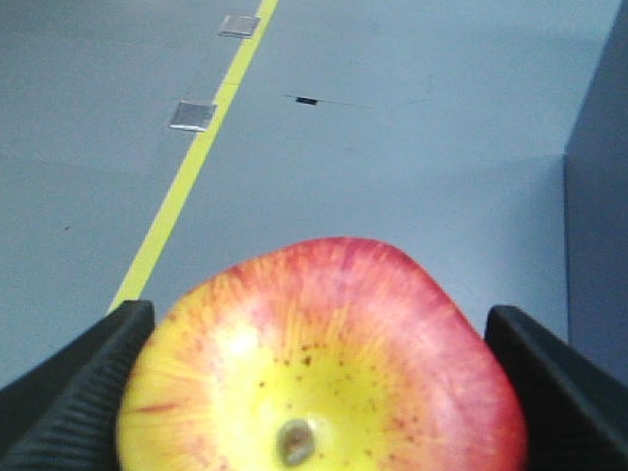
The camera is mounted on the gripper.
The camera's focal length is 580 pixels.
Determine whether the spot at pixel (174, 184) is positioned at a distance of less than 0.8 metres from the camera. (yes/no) No
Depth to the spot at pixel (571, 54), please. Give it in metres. 1.747 metres
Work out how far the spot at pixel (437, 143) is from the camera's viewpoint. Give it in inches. 62.2 inches
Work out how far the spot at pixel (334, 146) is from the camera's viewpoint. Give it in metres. 1.600 metres
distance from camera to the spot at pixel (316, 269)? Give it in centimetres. 11.9 centimetres
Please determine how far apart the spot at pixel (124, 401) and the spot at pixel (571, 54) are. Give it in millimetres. 1921 millimetres
